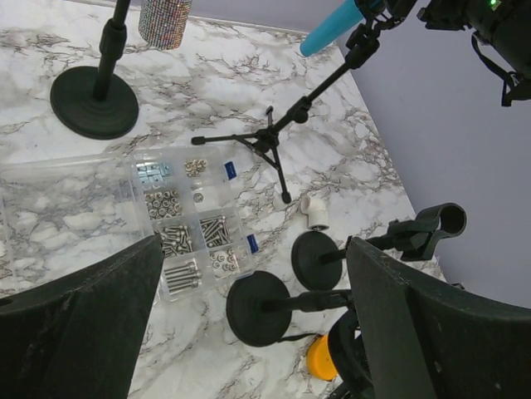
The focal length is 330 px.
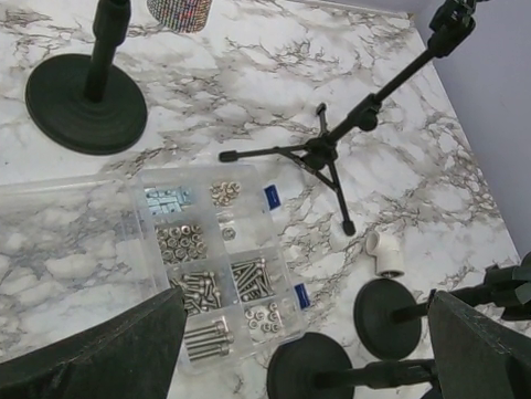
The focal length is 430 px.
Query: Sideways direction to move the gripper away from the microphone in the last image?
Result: right
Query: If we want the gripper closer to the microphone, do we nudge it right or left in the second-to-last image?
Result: left
